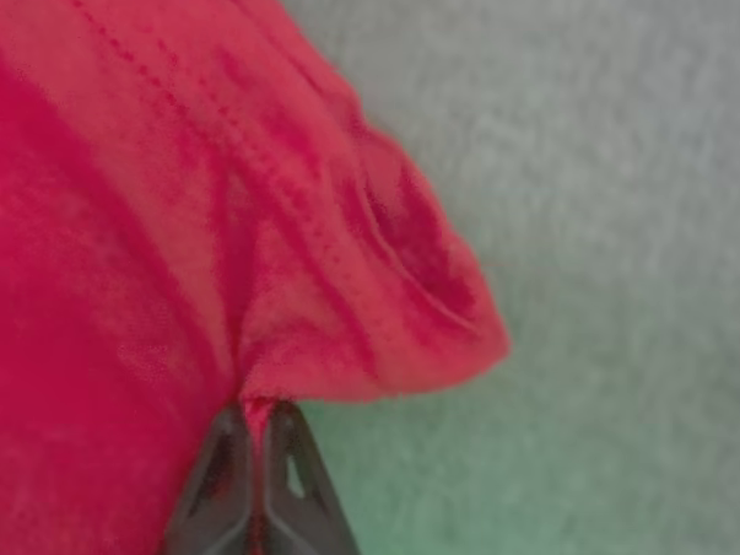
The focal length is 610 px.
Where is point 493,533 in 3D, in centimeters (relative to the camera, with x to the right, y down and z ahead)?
(2.1, 4.4, 10.7)

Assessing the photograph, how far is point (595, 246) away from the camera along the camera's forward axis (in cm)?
11.4

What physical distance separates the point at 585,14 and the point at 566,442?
7.4cm

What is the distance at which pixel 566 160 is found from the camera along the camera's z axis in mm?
112

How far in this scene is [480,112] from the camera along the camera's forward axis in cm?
10.8

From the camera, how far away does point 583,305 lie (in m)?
0.11

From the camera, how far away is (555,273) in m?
0.11

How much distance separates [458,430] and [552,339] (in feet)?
0.07

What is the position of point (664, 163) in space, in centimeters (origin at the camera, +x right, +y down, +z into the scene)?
(5.1, -2.0, 11.9)

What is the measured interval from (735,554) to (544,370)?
54 mm

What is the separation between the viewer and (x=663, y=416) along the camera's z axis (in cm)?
11.8

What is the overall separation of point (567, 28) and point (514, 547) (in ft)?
0.29

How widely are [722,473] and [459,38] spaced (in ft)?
0.30

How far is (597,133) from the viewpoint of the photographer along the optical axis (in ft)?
0.38

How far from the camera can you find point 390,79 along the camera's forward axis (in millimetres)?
103

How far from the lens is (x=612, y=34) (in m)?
0.12

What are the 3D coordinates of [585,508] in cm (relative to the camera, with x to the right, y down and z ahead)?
(3.7, 4.1, 11.2)

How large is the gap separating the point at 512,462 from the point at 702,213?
0.06 metres
